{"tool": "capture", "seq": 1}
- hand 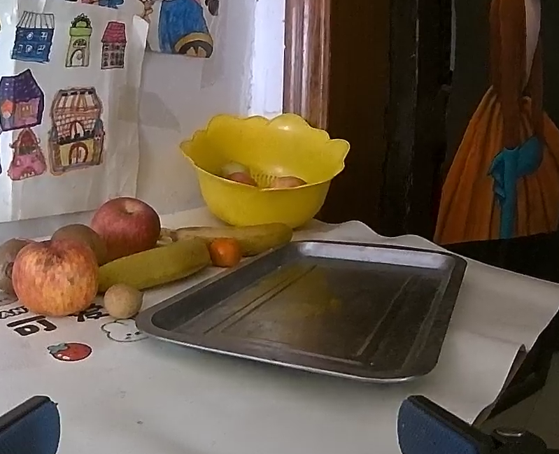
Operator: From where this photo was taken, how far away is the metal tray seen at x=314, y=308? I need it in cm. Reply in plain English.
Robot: Looks like 41.9 centimetres.
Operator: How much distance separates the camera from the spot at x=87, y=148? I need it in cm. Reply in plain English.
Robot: Approximately 60.4 centimetres.
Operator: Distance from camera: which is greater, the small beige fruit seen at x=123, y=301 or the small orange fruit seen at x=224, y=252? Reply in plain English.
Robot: The farther one is the small orange fruit.
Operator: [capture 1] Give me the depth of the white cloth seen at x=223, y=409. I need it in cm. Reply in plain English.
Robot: Roughly 26.8 centimetres.
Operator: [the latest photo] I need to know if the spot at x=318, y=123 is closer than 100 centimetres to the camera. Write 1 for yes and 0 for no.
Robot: 1
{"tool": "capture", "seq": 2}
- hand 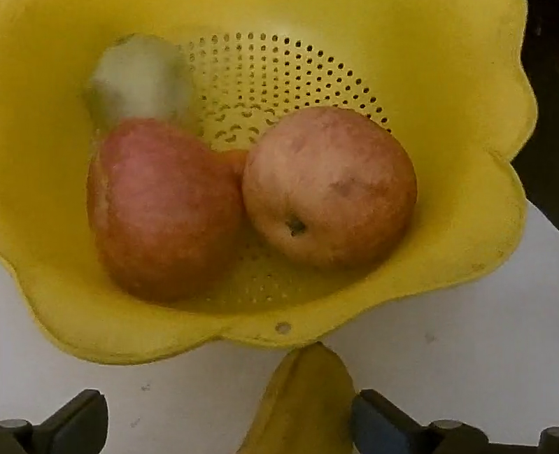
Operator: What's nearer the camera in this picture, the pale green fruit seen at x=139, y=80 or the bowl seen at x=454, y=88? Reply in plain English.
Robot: Pretty sure it's the bowl.
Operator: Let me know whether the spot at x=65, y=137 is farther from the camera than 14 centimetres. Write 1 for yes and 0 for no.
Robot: 1
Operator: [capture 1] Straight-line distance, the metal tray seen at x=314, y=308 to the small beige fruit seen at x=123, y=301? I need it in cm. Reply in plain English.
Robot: The distance is about 15.1 centimetres.
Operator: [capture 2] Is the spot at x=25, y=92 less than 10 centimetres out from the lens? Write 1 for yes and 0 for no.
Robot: 0
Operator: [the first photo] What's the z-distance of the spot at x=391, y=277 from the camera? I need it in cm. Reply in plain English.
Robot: Maybe 50.4 centimetres.
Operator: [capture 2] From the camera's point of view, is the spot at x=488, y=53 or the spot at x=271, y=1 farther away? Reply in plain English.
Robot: That's the spot at x=271, y=1.
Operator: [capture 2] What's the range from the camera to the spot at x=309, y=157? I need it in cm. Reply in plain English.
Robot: Its depth is about 17.9 centimetres.
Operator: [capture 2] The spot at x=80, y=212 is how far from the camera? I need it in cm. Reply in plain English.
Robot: It's 20.3 centimetres away.
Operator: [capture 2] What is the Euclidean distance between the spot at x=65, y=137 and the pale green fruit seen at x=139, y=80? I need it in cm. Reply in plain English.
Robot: ~4.1 centimetres
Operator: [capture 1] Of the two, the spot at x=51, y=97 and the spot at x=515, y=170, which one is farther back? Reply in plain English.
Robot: The spot at x=515, y=170 is further away.
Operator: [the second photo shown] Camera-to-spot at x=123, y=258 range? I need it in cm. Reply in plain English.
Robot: About 18.0 centimetres.
